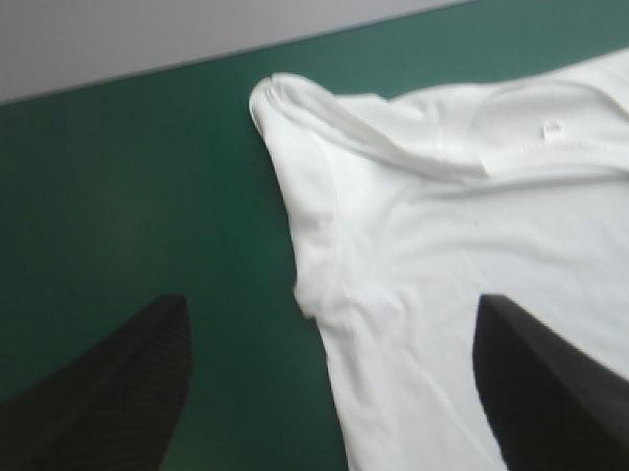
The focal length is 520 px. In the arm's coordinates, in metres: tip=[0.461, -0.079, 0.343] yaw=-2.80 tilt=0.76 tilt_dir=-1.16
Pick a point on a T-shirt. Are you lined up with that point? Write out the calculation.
T-shirt: pixel (503, 211)
Where the gripper would land, going straight down: (364, 383)
Gap right in the image ≈ 0.113 m
Gap up in the image ≈ 0.122 m
Image right, in the arm's axes = (cos(yaw), sin(yaw)) = (cos(-2.80), sin(-2.80)) = (-0.942, -0.335)
Image up, in the arm's axes = (-sin(yaw), cos(yaw)) = (0.335, -0.942)
Move = gap right × image right + gap up × image up = 0.113 × (-0.942, -0.335) + 0.122 × (0.335, -0.942) = (-0.066, -0.153) m
Target = tip + move = (0.461, -0.079) + (-0.066, -0.153) = (0.395, -0.232) m
Length of the move = √((-0.066)² + (-0.153)²) = 0.167 m
Lined up (within 0.02 m)? 0.167 ≥ 0.02, so no
